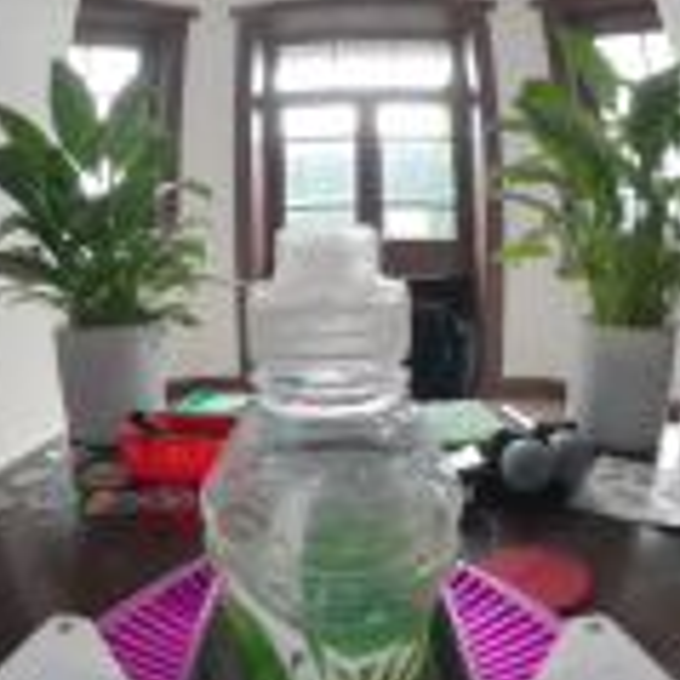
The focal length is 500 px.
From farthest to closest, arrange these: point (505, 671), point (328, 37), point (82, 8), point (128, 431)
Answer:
point (328, 37), point (82, 8), point (128, 431), point (505, 671)

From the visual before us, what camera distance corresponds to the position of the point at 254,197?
11.379 ft

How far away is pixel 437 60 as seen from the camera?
3.400m

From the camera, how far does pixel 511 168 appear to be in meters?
0.753

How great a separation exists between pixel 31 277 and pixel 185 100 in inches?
129.79

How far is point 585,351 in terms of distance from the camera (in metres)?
0.575

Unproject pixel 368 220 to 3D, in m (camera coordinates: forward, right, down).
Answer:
(3.697, 0.218, -0.907)

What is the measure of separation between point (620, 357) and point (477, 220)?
3112 mm

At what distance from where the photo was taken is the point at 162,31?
3.112 meters

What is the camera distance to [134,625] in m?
0.092

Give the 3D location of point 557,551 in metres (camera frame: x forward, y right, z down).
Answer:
(0.350, 0.177, 0.169)

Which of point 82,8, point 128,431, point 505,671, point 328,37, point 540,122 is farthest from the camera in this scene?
point 328,37

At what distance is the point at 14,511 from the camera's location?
0.403m

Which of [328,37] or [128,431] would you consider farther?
[328,37]

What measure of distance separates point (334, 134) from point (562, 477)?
3.599 meters

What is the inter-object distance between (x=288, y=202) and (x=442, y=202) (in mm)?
1176

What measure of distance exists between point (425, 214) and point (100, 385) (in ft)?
11.031

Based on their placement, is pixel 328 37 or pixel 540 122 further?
pixel 328 37

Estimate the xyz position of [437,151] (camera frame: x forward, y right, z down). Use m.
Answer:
(3.562, 0.742, -1.434)

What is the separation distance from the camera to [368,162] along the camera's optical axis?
11.861 feet

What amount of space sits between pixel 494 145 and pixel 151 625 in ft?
11.401

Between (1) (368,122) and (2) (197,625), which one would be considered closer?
(2) (197,625)

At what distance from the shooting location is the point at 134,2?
9.175 feet
